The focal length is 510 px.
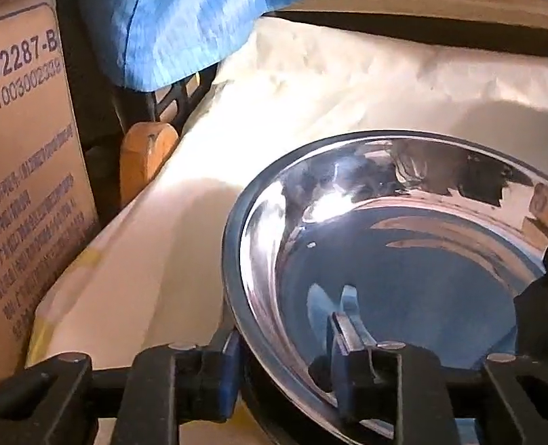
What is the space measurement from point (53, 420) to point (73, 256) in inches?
6.45

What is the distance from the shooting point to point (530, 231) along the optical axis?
193 mm

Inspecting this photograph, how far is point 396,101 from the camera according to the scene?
0.353 m

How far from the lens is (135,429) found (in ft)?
0.233

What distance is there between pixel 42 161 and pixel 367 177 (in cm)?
13.5

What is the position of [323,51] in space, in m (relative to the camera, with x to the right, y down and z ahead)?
(0.038, -0.132, 0.375)

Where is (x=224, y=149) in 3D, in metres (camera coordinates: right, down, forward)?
(-0.028, -0.041, 0.282)

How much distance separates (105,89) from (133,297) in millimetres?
138

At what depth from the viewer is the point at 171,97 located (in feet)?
0.986

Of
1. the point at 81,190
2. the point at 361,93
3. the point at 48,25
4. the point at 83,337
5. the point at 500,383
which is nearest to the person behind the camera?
the point at 500,383

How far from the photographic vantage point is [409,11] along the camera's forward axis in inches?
13.66

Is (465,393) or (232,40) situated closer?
(465,393)

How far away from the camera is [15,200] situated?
0.179 m

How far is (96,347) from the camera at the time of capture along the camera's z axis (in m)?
0.169

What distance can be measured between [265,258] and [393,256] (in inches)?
2.11

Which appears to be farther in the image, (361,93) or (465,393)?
(361,93)

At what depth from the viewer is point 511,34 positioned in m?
0.358

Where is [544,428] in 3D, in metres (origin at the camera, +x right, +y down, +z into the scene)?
(0.041, 0.032, 0.066)

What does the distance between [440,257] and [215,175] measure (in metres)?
0.121

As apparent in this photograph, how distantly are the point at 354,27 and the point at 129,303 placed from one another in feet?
0.953

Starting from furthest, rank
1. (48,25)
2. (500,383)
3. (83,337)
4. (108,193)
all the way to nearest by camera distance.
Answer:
1. (108,193)
2. (48,25)
3. (83,337)
4. (500,383)

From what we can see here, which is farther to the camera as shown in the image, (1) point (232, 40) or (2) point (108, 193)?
(1) point (232, 40)

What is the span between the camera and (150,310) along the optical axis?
0.186m
